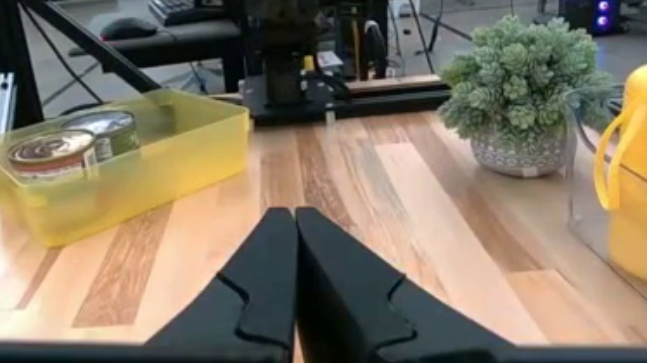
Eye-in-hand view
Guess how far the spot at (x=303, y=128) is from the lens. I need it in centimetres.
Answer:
72.1
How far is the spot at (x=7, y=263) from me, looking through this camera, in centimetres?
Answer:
45.6
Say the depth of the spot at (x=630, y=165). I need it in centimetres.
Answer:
38.4
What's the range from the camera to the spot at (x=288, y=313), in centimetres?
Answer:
6.7
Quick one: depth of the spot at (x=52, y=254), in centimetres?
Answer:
46.9
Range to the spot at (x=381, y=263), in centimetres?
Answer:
8.3
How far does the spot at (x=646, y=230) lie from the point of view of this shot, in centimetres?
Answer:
38.2
